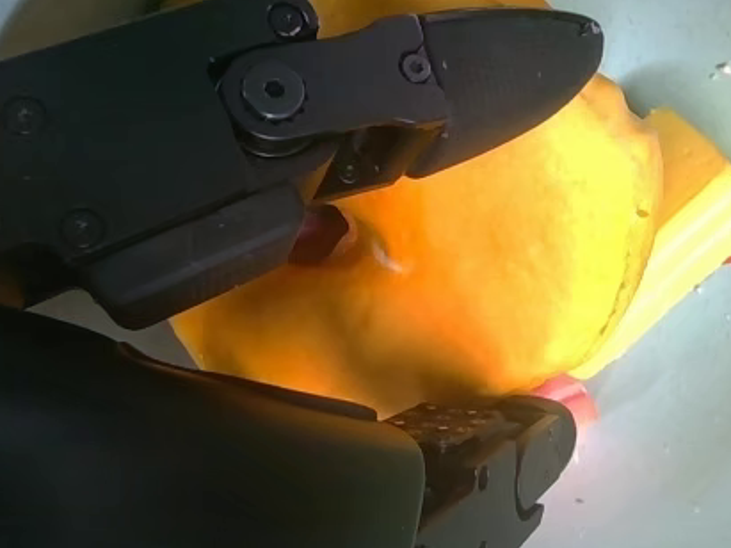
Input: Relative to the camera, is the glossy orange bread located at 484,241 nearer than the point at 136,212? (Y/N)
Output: N
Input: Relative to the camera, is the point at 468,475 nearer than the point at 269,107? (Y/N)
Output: N
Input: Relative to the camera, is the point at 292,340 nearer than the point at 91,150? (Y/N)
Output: N
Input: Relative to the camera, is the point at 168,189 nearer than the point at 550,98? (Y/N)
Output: Y
